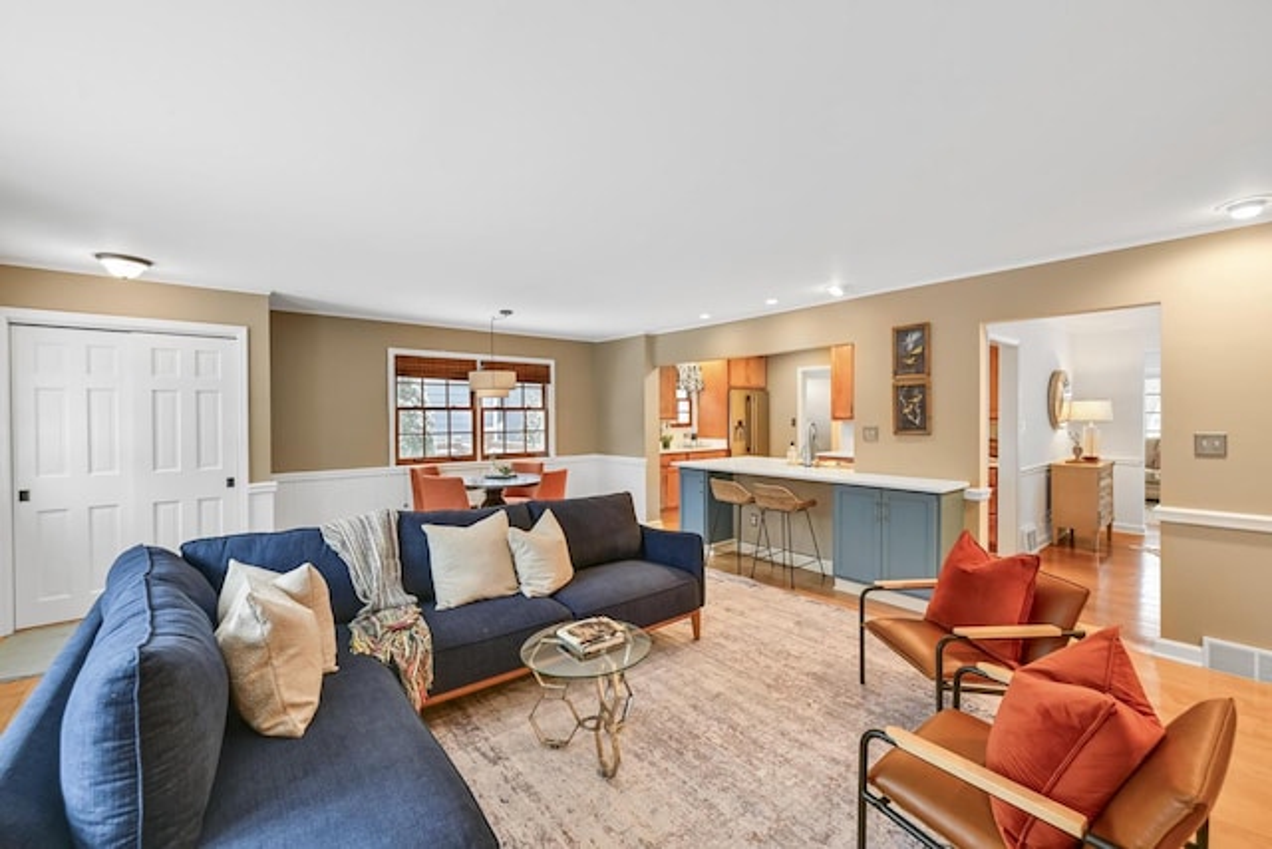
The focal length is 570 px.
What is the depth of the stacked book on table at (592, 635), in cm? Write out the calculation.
Endpoints: (559, 644), (628, 627)
Real size ≈ 30.5 cm
Size in pixels = sqrt((628 - 559)^2 + (644 - 627)^2) = 71 px
Depth = focal length * real size / size in pixels = 570 * 30.5 / 71 = 244.9 cm
